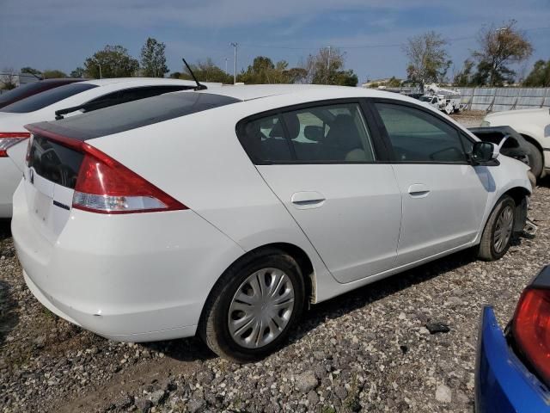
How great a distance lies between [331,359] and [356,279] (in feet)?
1.81

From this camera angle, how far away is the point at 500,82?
157 ft

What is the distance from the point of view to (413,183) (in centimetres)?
312

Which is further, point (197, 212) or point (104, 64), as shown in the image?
point (104, 64)

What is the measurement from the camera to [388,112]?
319cm

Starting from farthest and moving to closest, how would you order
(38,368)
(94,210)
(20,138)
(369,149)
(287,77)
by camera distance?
(287,77), (20,138), (369,149), (38,368), (94,210)

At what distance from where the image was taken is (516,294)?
11.8 feet

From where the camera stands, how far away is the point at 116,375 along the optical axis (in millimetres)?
2496

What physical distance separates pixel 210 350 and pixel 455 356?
4.87 feet

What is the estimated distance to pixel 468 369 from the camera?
264 cm

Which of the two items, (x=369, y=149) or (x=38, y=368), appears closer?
(x=38, y=368)

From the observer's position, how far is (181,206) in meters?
2.10

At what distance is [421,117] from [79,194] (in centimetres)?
251

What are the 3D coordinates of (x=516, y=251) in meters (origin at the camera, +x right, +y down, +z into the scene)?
(2.41, 0.45, 4.55)

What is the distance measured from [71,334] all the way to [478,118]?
100ft

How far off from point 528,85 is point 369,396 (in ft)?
166

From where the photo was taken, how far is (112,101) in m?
5.11

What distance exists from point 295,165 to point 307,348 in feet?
3.69

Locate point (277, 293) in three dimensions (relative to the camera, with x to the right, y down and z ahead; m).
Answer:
(0.01, 0.50, 2.58)

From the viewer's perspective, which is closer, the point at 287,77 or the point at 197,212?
the point at 197,212

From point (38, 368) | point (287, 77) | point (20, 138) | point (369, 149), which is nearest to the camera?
point (38, 368)

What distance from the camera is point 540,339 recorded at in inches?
56.0

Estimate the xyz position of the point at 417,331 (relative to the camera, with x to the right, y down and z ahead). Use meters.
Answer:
(0.94, 0.83, 3.01)
